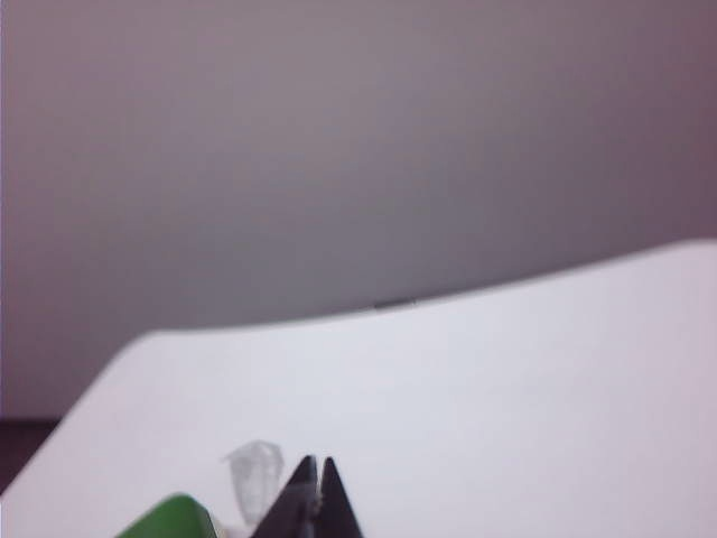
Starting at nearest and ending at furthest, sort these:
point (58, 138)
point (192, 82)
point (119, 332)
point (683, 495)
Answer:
point (683, 495) < point (192, 82) < point (58, 138) < point (119, 332)

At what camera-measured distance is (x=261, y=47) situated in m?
0.696

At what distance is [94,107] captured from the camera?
82.9 cm

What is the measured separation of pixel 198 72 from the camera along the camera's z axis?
743 mm

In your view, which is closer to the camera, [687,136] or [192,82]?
[687,136]

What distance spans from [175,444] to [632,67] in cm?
64.5

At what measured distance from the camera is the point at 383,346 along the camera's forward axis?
0.482 m

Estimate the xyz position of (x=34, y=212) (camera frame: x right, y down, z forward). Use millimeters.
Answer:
(-676, -112, 1046)

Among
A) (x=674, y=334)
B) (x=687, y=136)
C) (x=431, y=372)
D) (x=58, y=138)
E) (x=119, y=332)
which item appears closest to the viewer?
(x=674, y=334)

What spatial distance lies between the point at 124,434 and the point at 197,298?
0.576 metres

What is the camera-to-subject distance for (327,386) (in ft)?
1.544

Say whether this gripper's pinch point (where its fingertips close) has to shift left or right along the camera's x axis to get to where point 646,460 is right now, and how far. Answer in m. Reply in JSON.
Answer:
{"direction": "right", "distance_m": 0.174}

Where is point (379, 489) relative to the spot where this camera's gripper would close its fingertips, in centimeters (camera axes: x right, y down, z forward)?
(1.9, 11.9, 26.4)

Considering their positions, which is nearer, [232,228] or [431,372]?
[431,372]

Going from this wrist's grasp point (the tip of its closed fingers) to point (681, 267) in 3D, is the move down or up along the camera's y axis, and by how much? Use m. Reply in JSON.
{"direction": "up", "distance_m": 0.037}

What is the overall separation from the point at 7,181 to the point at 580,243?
3.480ft

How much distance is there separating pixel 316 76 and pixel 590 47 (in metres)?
0.347

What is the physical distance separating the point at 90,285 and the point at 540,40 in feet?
3.385

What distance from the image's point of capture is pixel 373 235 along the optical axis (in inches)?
33.98

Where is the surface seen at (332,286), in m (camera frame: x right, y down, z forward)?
(-0.063, 0.036, 0.974)

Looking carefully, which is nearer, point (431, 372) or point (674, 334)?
point (674, 334)

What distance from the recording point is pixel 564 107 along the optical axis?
64.5 cm

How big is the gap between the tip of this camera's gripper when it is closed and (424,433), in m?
0.304

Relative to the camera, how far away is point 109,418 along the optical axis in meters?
0.584

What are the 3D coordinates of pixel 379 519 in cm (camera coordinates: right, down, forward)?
(1.0, 16.8, 34.1)

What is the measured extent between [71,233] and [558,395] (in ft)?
3.370

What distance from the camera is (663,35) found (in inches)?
22.20
